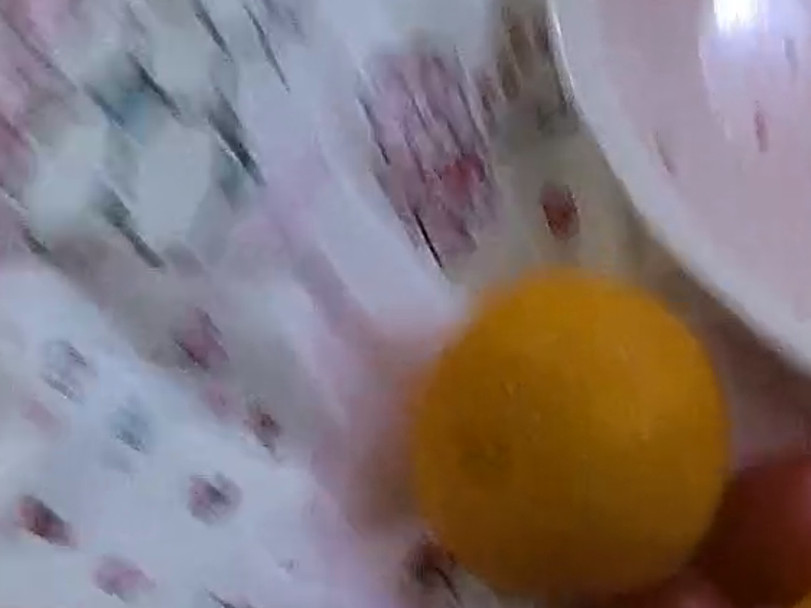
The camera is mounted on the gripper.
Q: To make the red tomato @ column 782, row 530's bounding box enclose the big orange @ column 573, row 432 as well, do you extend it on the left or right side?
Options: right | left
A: left
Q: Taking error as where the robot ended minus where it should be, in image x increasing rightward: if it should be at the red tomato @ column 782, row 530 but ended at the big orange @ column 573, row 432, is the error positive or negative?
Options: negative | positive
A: negative
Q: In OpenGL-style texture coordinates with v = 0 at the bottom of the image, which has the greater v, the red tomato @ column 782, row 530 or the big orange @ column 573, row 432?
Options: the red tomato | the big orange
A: the big orange
